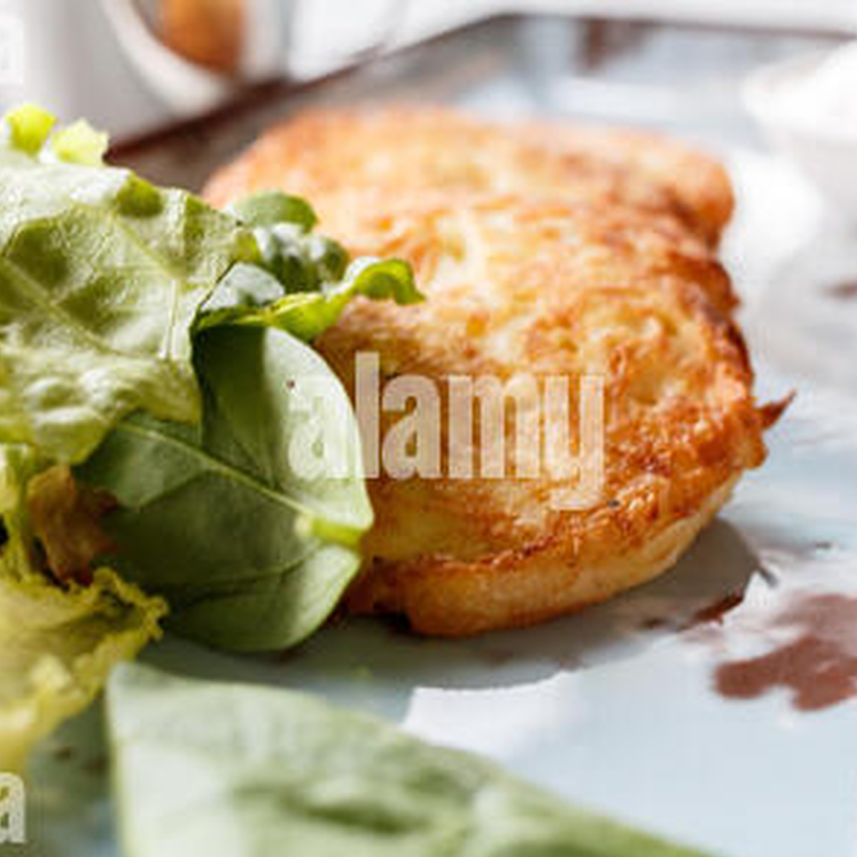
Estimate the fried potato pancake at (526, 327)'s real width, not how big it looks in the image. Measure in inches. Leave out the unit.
2.8
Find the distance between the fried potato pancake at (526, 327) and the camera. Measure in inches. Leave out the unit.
12.1
